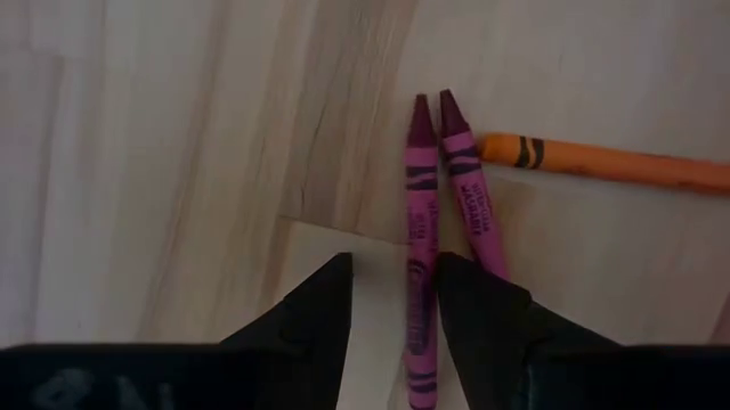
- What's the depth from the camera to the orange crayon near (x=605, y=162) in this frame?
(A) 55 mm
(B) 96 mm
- (B) 96 mm
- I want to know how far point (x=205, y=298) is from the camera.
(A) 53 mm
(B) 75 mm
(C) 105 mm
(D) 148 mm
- (C) 105 mm
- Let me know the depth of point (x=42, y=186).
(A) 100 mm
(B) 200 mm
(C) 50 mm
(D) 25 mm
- (A) 100 mm
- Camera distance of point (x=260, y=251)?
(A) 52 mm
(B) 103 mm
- (B) 103 mm
